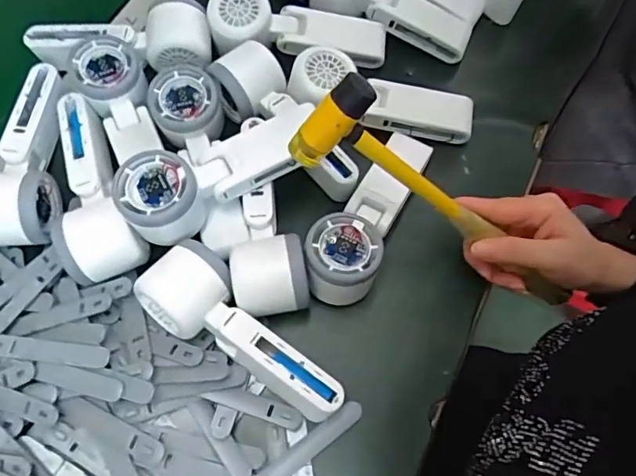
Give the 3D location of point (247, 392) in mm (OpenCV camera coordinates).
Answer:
(-52, 114, 356)

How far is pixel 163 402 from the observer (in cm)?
34.6

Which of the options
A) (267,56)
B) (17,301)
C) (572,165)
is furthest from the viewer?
(572,165)

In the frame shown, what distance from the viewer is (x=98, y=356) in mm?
341

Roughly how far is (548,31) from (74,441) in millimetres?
615

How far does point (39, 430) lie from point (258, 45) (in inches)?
13.65

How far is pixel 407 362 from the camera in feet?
1.24

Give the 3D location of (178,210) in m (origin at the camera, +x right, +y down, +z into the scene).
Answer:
(-0.098, -0.019, 0.338)

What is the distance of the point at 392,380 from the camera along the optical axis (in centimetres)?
37.2

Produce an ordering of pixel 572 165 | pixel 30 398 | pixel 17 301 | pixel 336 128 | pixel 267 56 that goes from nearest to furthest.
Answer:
pixel 336 128
pixel 30 398
pixel 17 301
pixel 267 56
pixel 572 165

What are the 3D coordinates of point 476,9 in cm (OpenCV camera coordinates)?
(16.3, -23.6, 49.8)

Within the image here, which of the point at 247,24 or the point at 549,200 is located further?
the point at 247,24

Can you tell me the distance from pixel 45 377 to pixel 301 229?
0.734 ft

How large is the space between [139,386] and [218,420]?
0.06 m

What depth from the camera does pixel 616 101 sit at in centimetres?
64.7

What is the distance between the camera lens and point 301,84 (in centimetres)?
40.9

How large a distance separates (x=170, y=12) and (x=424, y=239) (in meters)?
0.30

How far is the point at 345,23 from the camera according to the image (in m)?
0.46

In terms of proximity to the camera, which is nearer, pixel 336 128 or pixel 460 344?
pixel 336 128

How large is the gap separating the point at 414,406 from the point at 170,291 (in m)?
0.20

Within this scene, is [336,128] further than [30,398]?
No

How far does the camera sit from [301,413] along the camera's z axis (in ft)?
1.17

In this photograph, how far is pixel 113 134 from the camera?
0.42 m
